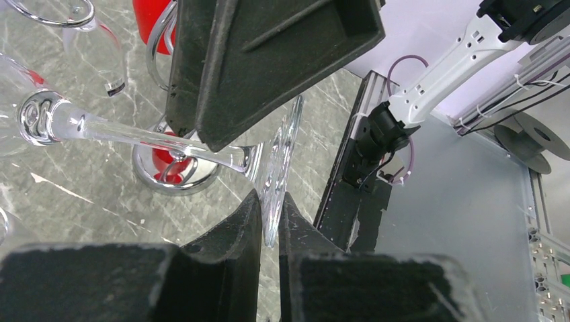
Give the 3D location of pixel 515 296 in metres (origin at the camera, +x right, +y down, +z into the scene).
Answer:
(0.483, 0.280, 0.600)

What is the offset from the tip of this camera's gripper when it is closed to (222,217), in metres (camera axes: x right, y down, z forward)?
(-0.097, 0.075, 0.337)

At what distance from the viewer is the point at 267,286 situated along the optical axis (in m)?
0.46

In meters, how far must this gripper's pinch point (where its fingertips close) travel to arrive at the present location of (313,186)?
0.43

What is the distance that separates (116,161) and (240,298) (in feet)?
1.58

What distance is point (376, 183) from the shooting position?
2.040ft

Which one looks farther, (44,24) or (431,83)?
(44,24)

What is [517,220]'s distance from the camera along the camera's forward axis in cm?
72.1

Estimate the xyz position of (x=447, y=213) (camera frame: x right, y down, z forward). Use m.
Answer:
(0.369, 0.115, 0.653)

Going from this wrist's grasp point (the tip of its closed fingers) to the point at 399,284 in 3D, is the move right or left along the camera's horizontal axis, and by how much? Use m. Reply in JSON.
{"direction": "right", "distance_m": 0.019}

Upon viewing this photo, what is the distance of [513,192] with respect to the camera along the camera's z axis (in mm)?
771

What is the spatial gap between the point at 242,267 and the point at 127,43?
673 mm

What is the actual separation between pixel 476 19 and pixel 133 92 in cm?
57.2

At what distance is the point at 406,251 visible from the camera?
1.857ft

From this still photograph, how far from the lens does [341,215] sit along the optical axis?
557mm

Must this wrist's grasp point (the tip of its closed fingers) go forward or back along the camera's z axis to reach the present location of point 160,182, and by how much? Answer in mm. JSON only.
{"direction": "forward", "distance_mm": 319}

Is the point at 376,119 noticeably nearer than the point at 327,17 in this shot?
No

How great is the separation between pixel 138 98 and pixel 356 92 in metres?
0.52

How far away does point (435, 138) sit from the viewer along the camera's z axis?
769mm

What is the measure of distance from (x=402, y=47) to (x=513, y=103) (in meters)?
0.31

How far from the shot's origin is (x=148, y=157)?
48.1 cm

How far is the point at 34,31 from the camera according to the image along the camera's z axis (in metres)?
0.54

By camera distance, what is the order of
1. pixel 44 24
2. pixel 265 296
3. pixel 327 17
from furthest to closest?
pixel 44 24 → pixel 265 296 → pixel 327 17

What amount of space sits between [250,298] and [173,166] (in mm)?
427

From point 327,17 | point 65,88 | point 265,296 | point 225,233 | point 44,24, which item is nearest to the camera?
point 225,233

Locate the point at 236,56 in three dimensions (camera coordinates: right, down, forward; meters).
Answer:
(-0.016, -0.036, 0.099)
